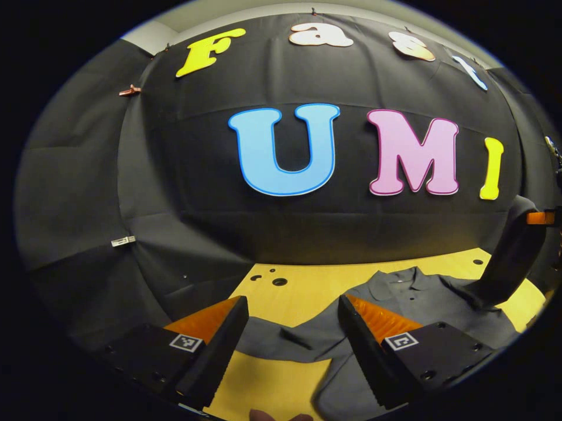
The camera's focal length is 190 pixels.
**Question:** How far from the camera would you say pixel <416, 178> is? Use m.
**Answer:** 0.47 m.

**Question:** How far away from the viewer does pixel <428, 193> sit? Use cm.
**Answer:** 47 cm.

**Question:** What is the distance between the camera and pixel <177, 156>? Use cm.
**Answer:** 57 cm.

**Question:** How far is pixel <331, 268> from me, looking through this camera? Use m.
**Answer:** 0.64 m.

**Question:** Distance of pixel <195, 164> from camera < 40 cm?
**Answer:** No.

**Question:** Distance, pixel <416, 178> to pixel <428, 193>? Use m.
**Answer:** 0.08 m.

